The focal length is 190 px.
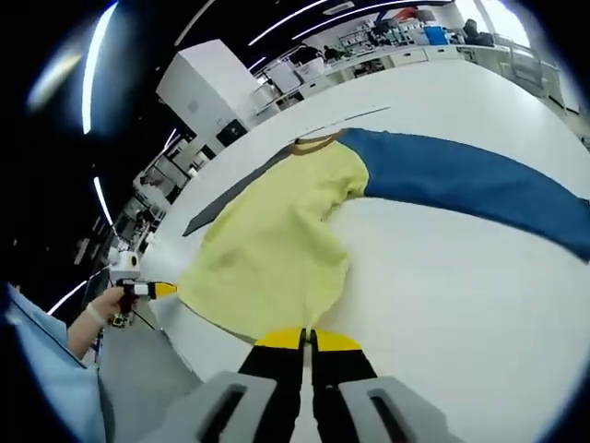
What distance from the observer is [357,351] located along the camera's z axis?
7.8 centimetres

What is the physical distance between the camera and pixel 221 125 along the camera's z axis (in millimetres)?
2323

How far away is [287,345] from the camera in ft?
0.273

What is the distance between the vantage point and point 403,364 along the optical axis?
10.2cm

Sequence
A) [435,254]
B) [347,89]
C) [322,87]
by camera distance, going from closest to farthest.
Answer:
[435,254], [347,89], [322,87]

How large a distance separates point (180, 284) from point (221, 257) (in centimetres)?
14.7

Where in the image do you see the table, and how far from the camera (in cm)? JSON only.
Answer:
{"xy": [461, 305], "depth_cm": 10.0}

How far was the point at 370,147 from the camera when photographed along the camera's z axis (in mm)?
262

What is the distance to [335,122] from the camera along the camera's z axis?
41.3cm

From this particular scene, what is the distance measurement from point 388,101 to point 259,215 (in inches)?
15.86

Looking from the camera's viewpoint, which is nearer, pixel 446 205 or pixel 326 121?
pixel 446 205

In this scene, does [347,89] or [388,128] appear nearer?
[388,128]

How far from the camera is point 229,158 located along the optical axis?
907 millimetres

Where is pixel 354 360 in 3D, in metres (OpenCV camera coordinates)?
(0.022, 0.054, 0.071)

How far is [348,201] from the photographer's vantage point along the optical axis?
0.226m

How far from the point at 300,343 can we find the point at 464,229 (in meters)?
0.159

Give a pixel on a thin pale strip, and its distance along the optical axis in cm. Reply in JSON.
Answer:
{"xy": [355, 114], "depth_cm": 38.5}

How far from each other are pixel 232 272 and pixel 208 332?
0.319 feet

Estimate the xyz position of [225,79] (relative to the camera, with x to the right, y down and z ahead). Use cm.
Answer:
(-114.9, -227.0, 192.7)

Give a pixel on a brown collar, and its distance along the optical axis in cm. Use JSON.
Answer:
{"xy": [313, 143], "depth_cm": 37.7}
